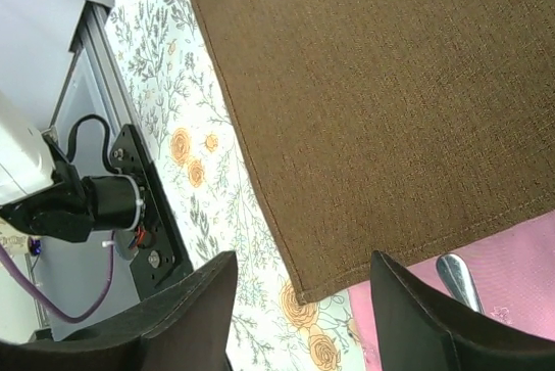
the cloth at pixel x=554, y=279 depth along approach from the gripper tips: 0.015 meters
TCP approach offset of the silver spoon: 0.035 meters
side offset from the gripper to the silver spoon: right: 0.084 meters
